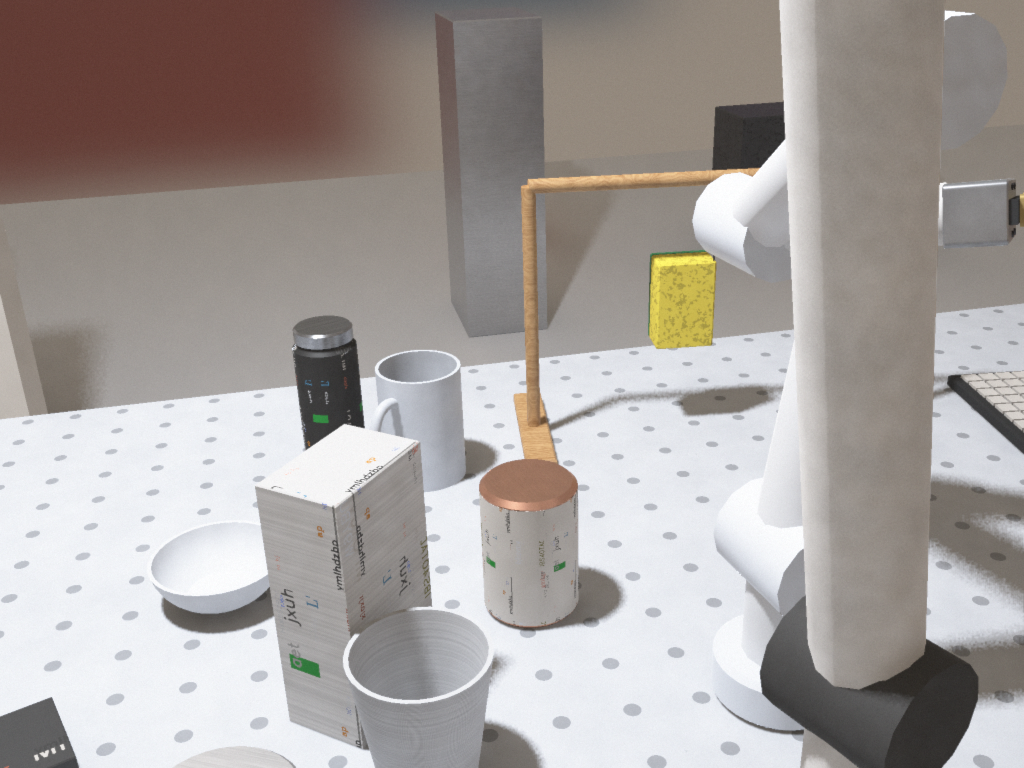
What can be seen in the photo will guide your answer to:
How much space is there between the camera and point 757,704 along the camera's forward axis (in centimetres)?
69.1

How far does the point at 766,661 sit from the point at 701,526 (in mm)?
430

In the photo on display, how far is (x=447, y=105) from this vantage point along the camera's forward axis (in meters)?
3.070

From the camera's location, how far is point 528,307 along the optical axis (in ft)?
3.385

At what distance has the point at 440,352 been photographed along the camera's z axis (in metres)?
1.013

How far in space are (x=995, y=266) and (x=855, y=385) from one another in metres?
3.631

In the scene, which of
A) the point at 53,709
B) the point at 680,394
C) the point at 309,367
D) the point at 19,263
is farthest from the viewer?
the point at 19,263

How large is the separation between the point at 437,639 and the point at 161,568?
0.942 feet

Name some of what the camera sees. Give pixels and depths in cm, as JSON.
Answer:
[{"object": "cup", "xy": [419, 671], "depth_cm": 68.6}, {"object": "sponge", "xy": [681, 299], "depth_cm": 104.5}]

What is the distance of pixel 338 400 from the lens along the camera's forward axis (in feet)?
3.245

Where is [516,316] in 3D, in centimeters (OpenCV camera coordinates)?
(1.4, -20.3, 319.1)

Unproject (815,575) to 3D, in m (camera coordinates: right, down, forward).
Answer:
(0.128, 0.081, 0.448)

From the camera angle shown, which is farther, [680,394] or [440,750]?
[680,394]

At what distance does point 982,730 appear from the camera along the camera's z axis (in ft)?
2.268

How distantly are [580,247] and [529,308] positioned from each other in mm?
3002

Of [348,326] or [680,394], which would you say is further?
[680,394]

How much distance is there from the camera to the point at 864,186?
1.137 feet

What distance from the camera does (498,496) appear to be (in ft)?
2.517
